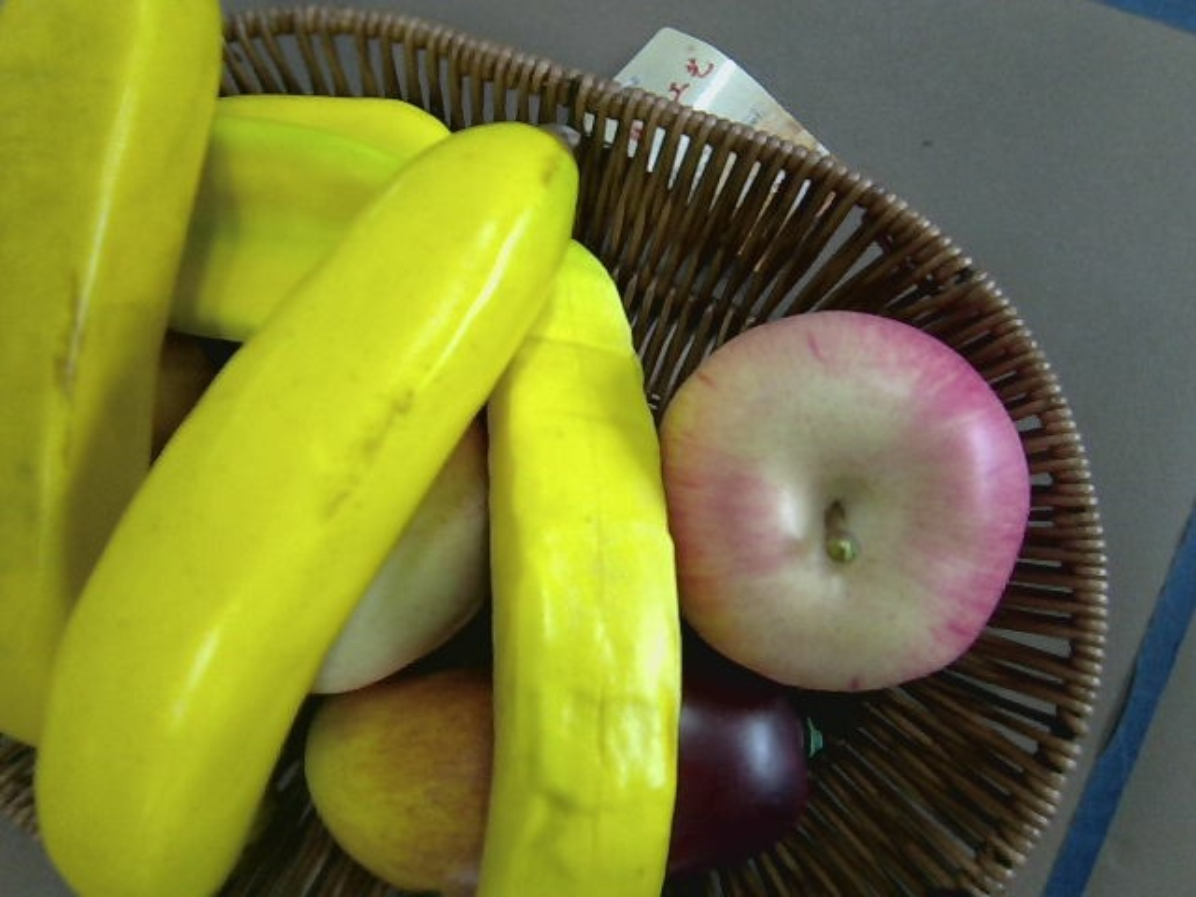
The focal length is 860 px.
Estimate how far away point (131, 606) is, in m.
0.139
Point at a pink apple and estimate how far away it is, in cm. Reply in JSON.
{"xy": [849, 477], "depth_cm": 17.0}
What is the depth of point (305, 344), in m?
0.148
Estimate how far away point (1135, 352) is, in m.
0.241
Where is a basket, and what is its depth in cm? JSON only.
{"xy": [724, 228], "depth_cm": 22.7}
